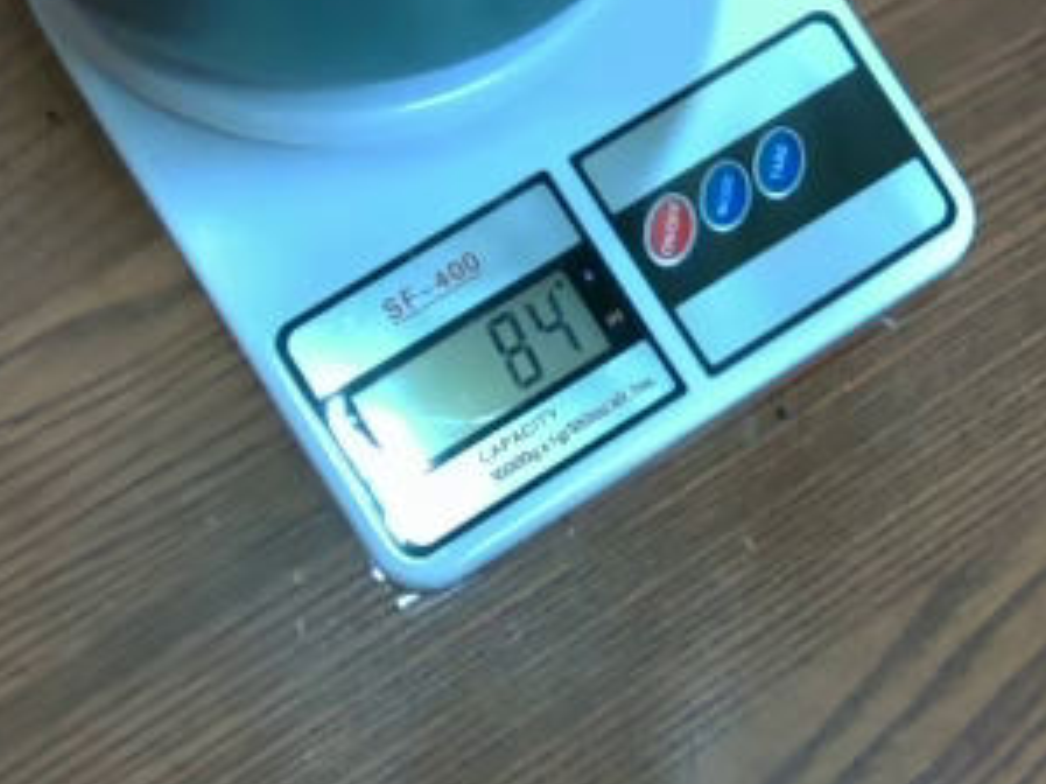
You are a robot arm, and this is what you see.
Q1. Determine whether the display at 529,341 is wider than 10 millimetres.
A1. Yes

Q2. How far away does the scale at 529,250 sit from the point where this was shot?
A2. 23.6 centimetres

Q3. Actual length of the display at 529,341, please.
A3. 5.1 centimetres

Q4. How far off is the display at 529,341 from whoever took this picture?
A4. 23.5 centimetres

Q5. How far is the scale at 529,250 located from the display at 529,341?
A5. 1.9 centimetres

